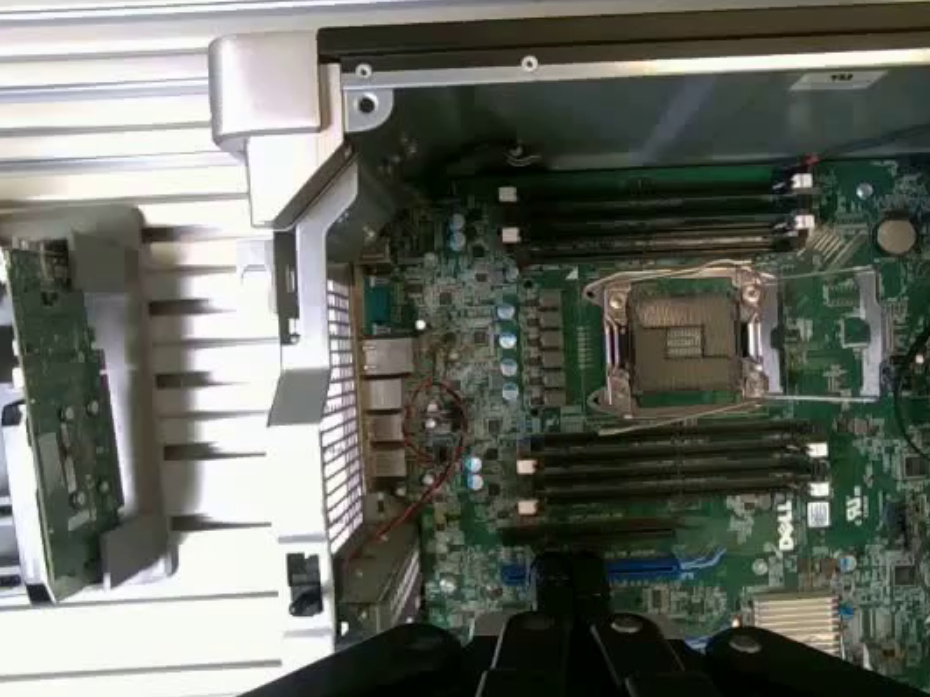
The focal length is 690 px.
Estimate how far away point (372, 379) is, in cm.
33.1
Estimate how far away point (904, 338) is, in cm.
35.8
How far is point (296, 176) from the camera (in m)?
0.211
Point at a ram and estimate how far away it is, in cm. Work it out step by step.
Pixel: (62, 415)
Edges: (47, 251), (91, 583)
Size in the image = √((91 − 47)² + (583 − 251)²) = 335 px
Physical size ≈ 15.8 cm
Depth = focal length × physical size / size in the image = 690 × 15.8 / 335 = 32.5 cm
